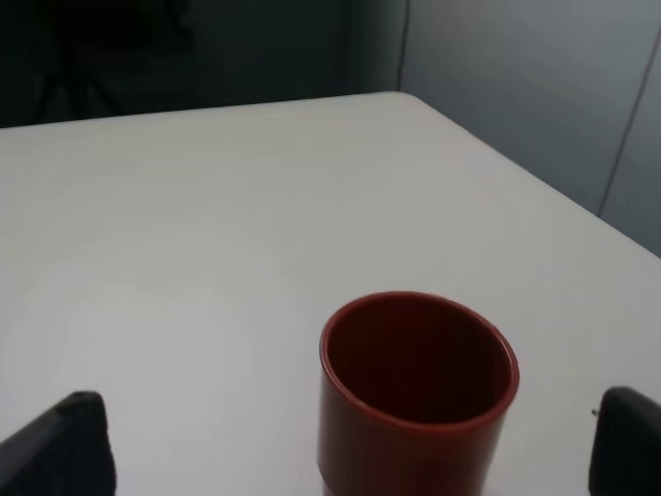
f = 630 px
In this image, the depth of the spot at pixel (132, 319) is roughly 0.387 m.
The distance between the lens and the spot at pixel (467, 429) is 0.219 m.
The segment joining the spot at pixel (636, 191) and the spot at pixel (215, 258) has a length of 0.430 m.
